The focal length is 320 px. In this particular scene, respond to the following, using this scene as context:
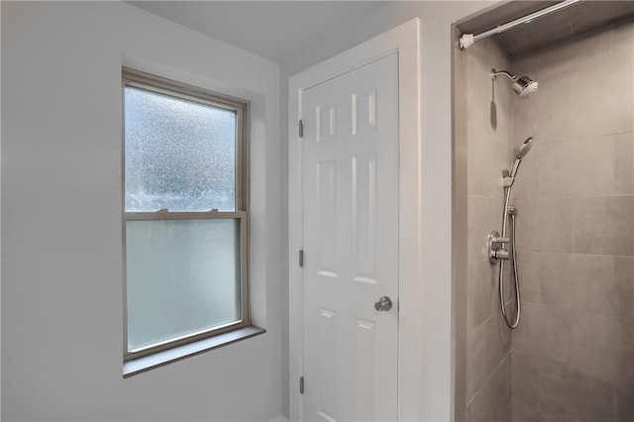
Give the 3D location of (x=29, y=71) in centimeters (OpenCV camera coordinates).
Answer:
(-112, -54, 125)

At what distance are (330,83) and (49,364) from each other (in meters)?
1.78

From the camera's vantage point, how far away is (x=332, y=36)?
1.75 m

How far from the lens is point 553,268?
183 centimetres

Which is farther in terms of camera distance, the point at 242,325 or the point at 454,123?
the point at 242,325

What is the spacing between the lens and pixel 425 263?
137cm

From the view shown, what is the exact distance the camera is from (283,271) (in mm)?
2088

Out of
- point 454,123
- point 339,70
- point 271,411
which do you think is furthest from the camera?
point 271,411

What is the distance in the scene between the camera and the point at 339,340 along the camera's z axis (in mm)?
1706

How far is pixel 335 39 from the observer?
173 cm

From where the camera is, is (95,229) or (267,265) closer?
(95,229)

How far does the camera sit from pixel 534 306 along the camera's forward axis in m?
1.89

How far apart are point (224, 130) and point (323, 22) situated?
89 cm

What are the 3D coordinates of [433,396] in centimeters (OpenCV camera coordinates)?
(48, 77, 134)

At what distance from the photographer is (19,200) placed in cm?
122

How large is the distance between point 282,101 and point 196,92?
52 cm

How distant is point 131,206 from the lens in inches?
66.9

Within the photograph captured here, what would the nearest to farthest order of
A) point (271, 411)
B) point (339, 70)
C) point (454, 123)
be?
1. point (454, 123)
2. point (339, 70)
3. point (271, 411)

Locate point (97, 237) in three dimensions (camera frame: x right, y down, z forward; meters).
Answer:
(-0.96, 0.11, 1.41)

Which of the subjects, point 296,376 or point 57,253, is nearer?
point 57,253

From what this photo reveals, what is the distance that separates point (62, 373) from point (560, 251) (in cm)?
248

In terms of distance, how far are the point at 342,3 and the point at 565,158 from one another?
144 cm

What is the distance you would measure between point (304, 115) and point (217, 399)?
5.51 feet
